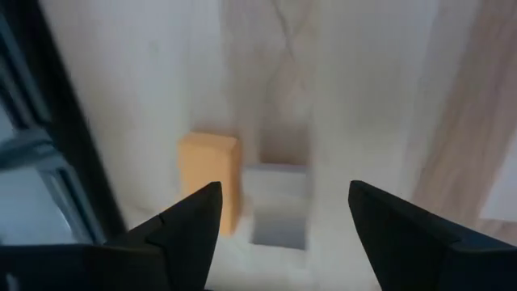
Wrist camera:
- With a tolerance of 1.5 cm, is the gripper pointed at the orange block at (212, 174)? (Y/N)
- N.
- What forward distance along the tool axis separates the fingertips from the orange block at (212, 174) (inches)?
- 1.3 in.
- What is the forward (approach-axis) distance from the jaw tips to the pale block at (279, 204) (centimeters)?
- 4.7 cm.
